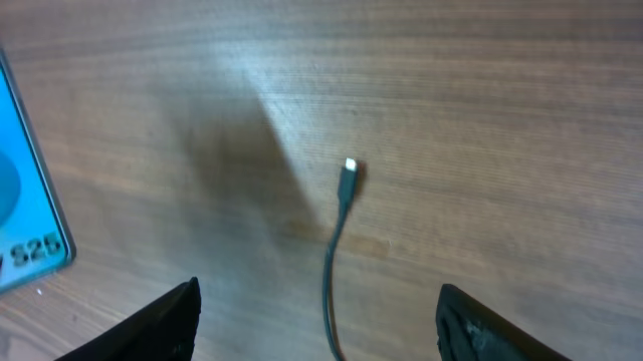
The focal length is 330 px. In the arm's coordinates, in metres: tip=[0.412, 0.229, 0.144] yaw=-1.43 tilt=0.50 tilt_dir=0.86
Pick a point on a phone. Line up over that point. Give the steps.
Phone: at (36, 242)
Where the gripper would land: (388, 215)
Offset right in the picture ≈ -0.138 m
Offset up in the picture ≈ 0.002 m
Picture right, in the arm's axes = (cos(yaw), sin(yaw)) = (cos(-1.43), sin(-1.43)) = (0.140, -0.990)
Picture up, in the arm's axes = (-sin(yaw), cos(yaw)) = (0.990, 0.140)
Move = offset right × picture right + offset up × picture up = -0.138 × (0.140, -0.990) + 0.002 × (0.990, 0.140) = (-0.017, 0.137) m
Target = tip + move = (0.412, 0.229) + (-0.017, 0.137) = (0.395, 0.366) m
Distance to move = √((-0.017)² + 0.137²) = 0.138 m
Lined up before the move (within 0.02 m)? 0.138 ≥ 0.02, so no
